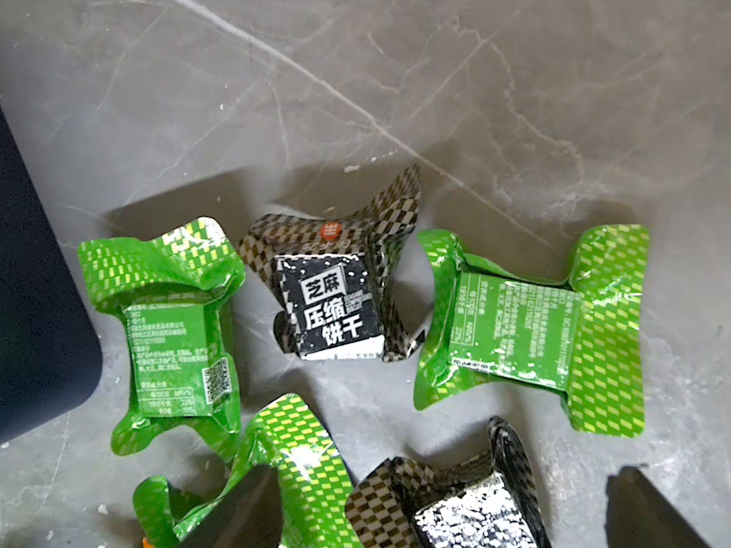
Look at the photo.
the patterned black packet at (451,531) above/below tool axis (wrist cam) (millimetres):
down by 77
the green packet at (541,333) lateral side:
right
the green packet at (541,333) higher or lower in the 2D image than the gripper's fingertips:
higher
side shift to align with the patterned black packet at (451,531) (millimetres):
right by 6
